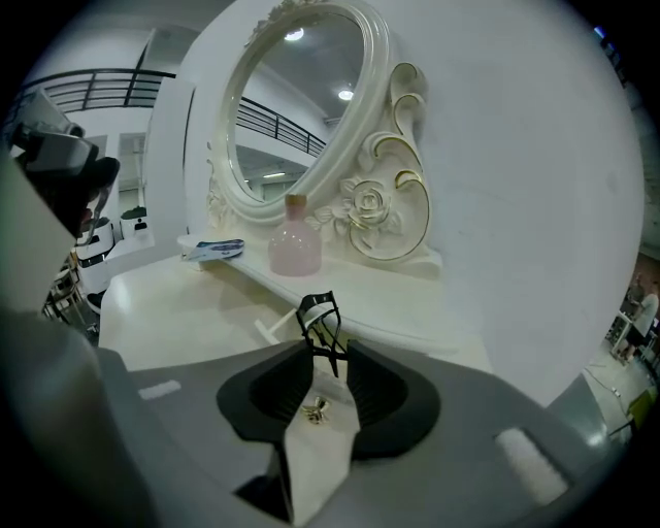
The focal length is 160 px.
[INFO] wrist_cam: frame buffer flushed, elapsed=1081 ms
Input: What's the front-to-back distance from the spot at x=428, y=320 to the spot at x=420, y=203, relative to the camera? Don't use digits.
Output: five centimetres
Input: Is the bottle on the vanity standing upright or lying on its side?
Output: Standing upright
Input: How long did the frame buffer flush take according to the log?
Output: 1081 ms
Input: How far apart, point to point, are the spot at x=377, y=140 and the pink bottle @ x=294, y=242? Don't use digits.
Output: eighteen centimetres
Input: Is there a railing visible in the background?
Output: Yes, a dark one.
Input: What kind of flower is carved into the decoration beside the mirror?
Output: It looks like a rose.
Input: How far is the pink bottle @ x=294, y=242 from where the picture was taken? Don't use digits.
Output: twenty centimetres
